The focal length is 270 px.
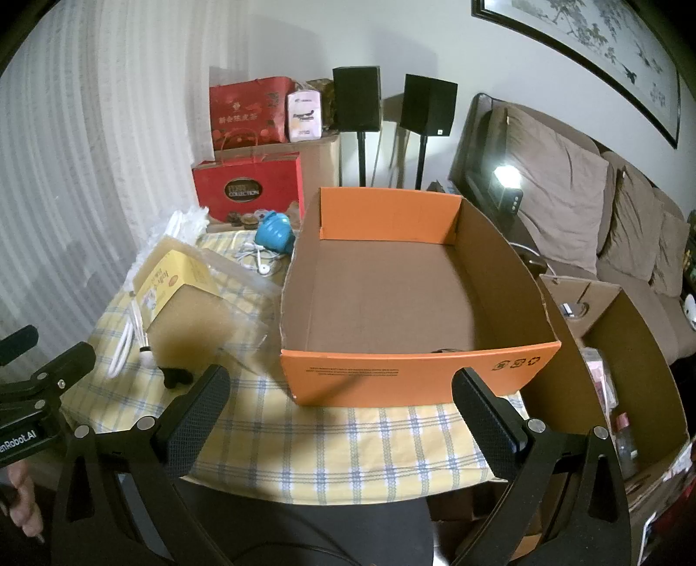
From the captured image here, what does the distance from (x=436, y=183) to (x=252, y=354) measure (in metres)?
1.05

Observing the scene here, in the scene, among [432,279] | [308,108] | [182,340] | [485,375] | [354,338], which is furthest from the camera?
[308,108]

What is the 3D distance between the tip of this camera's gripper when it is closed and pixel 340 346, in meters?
0.16

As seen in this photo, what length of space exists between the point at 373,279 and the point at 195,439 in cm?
32.4

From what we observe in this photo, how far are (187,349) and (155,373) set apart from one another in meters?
0.09

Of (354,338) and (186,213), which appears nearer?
(354,338)

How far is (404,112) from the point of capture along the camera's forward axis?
2.600ft

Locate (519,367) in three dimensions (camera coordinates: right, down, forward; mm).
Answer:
(154, 68, 187)

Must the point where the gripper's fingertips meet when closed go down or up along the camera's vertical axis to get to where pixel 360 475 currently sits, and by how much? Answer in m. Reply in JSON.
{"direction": "down", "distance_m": 0.120}

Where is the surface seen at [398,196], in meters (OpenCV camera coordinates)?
(0.088, -0.142, 0.389)

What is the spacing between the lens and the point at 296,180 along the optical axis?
662mm

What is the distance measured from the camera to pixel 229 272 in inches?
15.05

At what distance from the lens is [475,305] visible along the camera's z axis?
13.06 inches

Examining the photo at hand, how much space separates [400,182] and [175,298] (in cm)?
110.7

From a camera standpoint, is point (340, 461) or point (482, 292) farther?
point (482, 292)

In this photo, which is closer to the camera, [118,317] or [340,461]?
[340,461]

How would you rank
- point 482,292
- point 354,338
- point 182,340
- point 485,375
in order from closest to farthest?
point 485,375
point 182,340
point 354,338
point 482,292

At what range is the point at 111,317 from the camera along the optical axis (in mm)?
309

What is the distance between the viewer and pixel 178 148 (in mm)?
483

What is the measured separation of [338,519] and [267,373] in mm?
165

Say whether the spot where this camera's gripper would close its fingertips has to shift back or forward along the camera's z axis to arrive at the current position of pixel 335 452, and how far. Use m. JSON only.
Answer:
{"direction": "forward", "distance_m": 0.073}

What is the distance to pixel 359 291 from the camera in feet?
1.16

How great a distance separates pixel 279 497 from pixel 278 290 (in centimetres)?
25.6

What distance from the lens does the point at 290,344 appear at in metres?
0.21

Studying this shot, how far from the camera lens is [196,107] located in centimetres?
55.8

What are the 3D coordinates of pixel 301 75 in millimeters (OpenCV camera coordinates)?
(-156, -843, 810)

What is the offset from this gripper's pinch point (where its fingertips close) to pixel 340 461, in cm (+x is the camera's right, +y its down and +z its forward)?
(-0.2, 11.1, 6.6)
